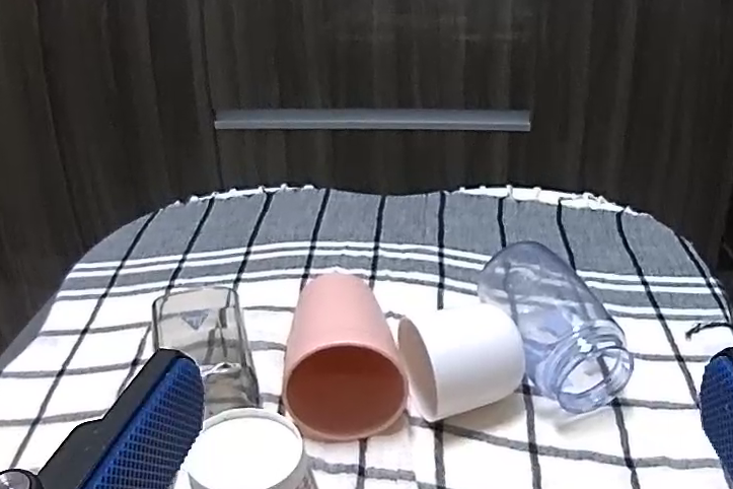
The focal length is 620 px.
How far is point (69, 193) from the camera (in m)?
1.185
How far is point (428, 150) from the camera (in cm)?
113.6
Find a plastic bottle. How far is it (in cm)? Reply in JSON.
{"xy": [580, 361], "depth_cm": 35.3}
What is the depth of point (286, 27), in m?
1.049
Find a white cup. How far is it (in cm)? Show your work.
Pixel: (461, 357)
Edge pixels: (450, 308), (477, 407)
Size in the image = sqrt((477 - 450)^2 + (407 - 308)^2) = 103 px
Physical size ≈ 6.3 cm
Distance = focal length * physical size / size in the image = 620 * 6.3 / 103 = 37.9 cm
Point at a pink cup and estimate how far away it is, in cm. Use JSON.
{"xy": [343, 370], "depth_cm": 37.6}
